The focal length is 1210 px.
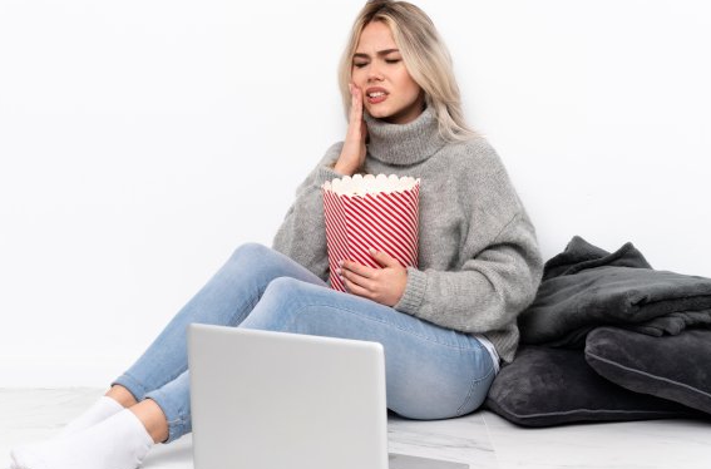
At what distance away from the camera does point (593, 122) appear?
280 centimetres

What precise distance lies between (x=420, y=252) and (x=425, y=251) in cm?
2

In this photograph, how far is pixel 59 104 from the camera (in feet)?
9.63

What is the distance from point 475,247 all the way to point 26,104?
119 cm

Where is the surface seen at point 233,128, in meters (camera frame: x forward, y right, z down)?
(2.90, -0.29, -0.25)

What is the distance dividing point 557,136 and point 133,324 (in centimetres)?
112

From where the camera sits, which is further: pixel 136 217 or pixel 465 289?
pixel 136 217

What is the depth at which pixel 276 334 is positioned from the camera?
6.33 ft

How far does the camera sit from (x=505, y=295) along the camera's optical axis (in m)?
2.42

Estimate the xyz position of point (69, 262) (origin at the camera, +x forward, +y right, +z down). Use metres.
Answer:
(2.98, -0.70, 0.07)

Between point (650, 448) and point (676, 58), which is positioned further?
point (676, 58)

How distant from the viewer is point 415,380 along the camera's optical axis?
2.40m

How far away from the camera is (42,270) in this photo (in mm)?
2990

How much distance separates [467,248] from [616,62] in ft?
2.07

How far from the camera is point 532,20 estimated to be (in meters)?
2.79

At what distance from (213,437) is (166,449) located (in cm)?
30

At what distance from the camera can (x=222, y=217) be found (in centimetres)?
294

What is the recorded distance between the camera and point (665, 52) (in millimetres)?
2774

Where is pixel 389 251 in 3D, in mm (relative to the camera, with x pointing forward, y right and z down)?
(2400, 67, 33)

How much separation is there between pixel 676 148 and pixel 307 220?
2.88ft
